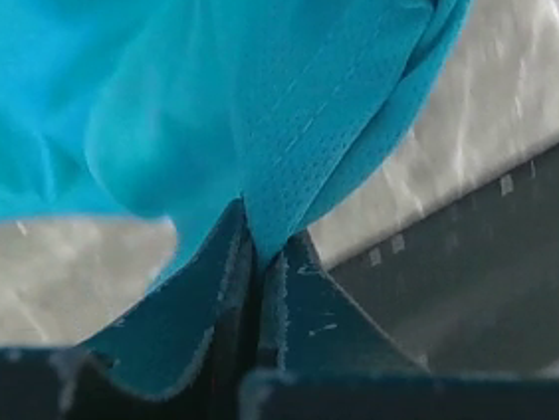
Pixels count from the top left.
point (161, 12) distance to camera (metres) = 0.24
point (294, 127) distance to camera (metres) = 0.13
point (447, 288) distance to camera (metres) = 0.34
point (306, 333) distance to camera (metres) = 0.09
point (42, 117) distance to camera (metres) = 0.25
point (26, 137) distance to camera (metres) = 0.25
